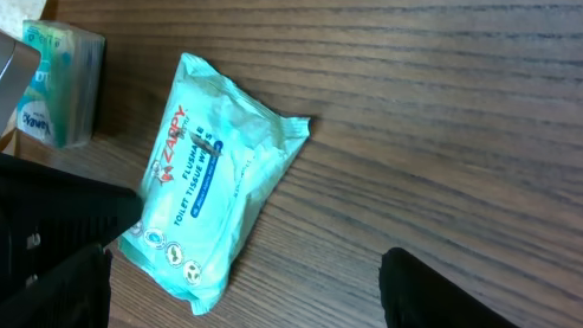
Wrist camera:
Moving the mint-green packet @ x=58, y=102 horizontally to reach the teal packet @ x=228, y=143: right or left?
right
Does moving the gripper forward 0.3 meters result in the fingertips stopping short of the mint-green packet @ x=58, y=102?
no
